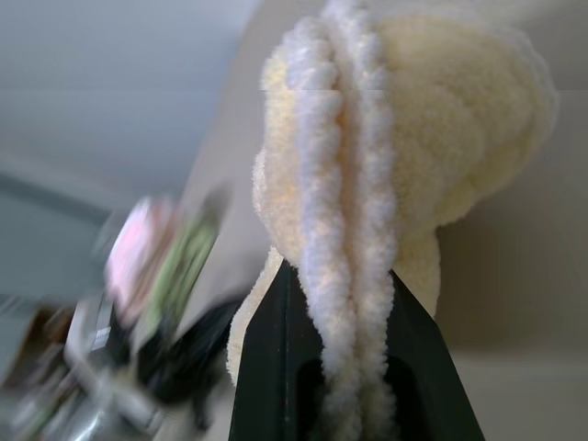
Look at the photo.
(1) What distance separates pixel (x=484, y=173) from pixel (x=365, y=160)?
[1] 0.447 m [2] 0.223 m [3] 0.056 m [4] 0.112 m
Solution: 3
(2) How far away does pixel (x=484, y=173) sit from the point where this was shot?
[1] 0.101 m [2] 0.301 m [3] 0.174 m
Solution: 1
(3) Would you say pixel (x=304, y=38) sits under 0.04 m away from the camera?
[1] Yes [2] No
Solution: 2
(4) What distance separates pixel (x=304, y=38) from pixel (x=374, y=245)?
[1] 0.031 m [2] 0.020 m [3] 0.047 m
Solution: 3
